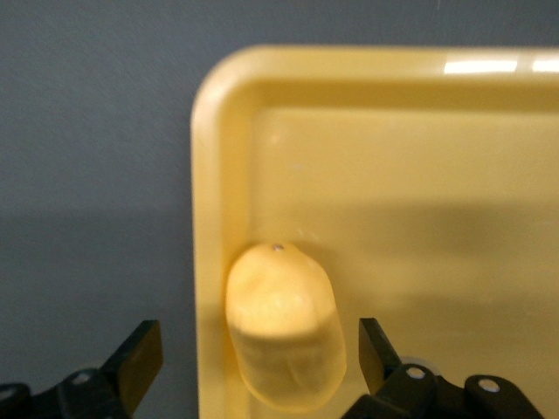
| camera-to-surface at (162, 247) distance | 20.9 cm |
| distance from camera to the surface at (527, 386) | 21.1 cm |
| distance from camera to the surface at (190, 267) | 21.1 cm |
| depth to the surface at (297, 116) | 18.9 cm |
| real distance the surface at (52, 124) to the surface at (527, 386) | 33.3 cm |
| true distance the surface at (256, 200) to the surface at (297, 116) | 5.3 cm |
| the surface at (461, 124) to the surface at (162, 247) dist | 18.8 cm |
